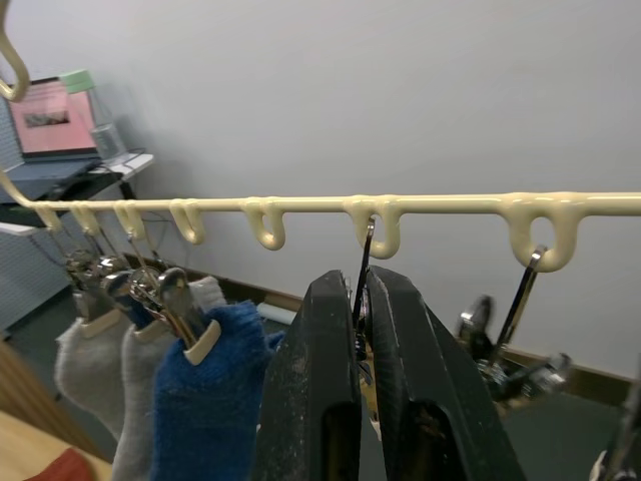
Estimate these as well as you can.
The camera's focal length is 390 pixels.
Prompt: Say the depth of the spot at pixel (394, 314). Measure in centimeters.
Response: 7.6 cm

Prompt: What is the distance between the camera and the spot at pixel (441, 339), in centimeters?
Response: 7.2 cm

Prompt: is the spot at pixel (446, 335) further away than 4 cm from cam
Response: yes

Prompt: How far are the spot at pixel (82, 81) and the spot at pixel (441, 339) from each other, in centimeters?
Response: 122.9 cm

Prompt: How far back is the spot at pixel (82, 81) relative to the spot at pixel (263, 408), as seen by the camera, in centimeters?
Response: 95.8 cm

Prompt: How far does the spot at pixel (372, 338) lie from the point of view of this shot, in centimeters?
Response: 8.4 cm

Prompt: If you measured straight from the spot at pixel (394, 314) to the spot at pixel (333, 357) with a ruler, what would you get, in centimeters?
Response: 1.6 cm

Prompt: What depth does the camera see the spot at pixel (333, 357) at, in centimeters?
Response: 6.6 cm

